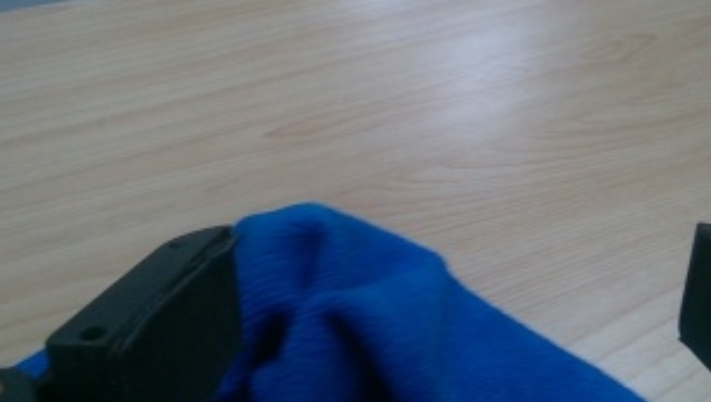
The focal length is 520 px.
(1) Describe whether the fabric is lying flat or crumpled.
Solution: The fabric is crumpled, with raised folds.
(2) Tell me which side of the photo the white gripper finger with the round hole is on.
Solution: The gripper finger with the round hole is on the left side, but it is black, not white.
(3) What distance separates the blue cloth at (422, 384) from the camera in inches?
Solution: 5.7 inches
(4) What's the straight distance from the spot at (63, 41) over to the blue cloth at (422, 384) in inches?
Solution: 12.0 inches
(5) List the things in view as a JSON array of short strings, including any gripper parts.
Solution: ["blue cloth", "wooden tabletop", "left black gripper finger", "right black gripper finger"]
